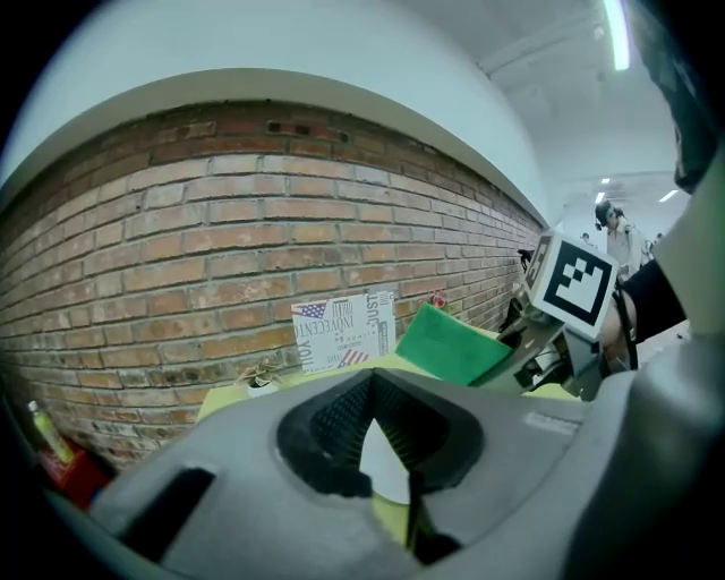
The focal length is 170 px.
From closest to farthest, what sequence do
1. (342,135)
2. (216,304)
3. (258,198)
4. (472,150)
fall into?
(216,304) < (258,198) < (342,135) < (472,150)

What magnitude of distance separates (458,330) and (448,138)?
0.66 metres

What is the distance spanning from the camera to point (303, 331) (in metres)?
0.36

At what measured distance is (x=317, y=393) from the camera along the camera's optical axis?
0.251ft

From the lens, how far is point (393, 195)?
0.49m

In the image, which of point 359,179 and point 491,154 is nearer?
point 359,179

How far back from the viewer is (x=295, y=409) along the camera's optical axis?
62mm

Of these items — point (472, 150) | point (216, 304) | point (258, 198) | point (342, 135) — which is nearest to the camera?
point (216, 304)

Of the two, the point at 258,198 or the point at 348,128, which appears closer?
the point at 258,198

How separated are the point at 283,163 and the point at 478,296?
37.75 inches

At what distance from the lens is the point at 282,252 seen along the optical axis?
14.22 inches

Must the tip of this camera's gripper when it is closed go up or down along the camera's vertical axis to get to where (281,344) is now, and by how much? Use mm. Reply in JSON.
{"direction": "down", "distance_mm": 85}

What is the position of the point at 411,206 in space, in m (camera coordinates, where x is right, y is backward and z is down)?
(0.147, -0.532, -0.270)

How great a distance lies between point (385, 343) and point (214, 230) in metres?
0.49

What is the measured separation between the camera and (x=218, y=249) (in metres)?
0.29

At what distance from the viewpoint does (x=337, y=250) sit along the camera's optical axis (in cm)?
42.4

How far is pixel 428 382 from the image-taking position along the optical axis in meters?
0.08

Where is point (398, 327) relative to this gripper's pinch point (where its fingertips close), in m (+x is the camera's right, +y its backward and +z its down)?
(0.090, -0.427, 0.078)

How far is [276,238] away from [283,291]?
0.403 feet

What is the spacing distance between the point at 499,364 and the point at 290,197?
48.3 cm

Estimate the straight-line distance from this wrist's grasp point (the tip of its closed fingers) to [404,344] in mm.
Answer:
81

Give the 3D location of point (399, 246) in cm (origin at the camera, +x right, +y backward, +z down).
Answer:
(9.7, -51.7, -12.7)

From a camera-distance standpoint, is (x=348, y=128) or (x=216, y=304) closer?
(x=216, y=304)

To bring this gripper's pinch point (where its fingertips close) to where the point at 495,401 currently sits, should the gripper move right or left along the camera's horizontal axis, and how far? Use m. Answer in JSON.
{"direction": "right", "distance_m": 0.049}

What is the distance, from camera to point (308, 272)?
39.4 centimetres

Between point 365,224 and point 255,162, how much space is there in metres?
0.32

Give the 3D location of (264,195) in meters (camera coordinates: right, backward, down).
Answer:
(-0.236, -0.329, -0.211)
